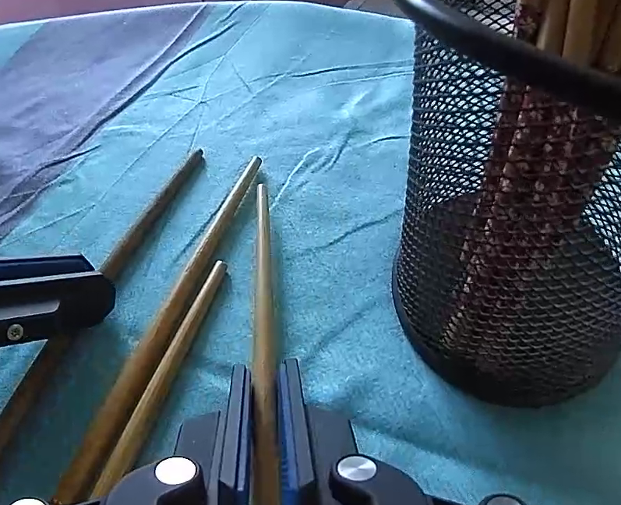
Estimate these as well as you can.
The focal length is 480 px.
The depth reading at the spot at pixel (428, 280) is 4.5 inches.
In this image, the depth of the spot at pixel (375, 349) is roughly 5.2 inches.
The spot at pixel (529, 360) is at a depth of 4.2 inches.
